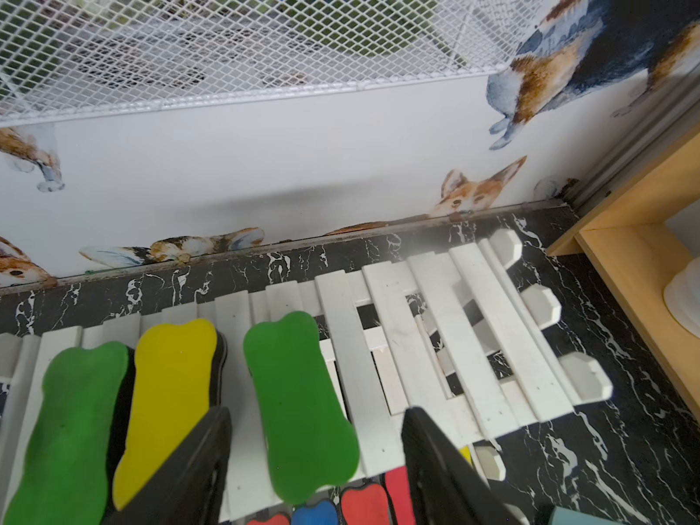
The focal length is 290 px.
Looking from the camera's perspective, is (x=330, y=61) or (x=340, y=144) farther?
(x=340, y=144)

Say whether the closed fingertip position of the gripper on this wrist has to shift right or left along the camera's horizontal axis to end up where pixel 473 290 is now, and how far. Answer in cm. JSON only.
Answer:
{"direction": "right", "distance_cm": 8.4}

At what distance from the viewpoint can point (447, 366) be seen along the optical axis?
0.544 feet

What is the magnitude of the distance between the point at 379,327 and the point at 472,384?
54mm

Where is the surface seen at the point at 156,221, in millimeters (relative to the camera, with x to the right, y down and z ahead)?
(-295, -59, 417)

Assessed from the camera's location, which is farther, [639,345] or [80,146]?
[639,345]

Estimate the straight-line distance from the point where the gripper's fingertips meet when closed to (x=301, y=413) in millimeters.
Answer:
34

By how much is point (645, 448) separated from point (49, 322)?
2.793ft

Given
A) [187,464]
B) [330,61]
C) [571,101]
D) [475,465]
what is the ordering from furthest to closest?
1. [571,101]
2. [475,465]
3. [330,61]
4. [187,464]

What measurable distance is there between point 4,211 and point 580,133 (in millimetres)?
845

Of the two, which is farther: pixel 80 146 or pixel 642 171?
pixel 642 171

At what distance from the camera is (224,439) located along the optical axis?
0.086 metres

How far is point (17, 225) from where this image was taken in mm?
353

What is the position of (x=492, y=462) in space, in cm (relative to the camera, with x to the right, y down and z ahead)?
(11.1, 14.8, 24.9)

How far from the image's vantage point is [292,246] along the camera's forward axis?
51.8 cm

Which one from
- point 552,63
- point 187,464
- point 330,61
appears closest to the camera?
point 187,464

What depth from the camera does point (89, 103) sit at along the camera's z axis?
6.04 inches

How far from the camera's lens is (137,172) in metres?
0.345

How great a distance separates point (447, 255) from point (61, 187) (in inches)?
17.83

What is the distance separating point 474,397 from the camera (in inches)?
6.25

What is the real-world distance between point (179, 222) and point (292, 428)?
1.353 feet

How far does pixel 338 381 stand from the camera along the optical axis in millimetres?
157

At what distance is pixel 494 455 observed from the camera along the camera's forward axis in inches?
9.80

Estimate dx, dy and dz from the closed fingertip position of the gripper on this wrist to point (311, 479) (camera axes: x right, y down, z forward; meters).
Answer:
(-0.005, 0.031, 0.020)

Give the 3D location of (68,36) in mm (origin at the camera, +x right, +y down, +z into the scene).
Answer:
(-149, -112, 137)

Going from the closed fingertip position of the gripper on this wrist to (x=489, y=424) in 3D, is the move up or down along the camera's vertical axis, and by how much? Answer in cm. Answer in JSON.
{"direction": "down", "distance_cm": 2.6}

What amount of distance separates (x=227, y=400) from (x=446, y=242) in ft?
1.574
